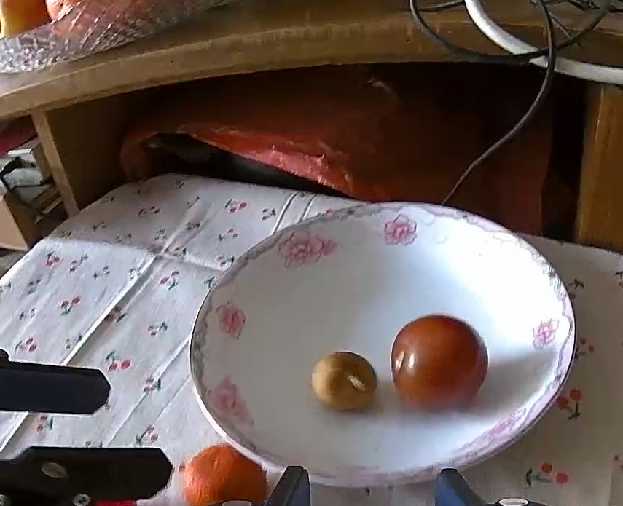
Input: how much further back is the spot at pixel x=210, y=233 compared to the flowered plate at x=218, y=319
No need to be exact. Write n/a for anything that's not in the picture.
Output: The spot at pixel x=210, y=233 sits 112 mm further back.
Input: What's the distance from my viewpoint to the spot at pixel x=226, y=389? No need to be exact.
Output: 238 mm or so.
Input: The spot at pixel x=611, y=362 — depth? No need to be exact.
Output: 233 mm, roughly.
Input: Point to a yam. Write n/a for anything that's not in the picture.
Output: n/a
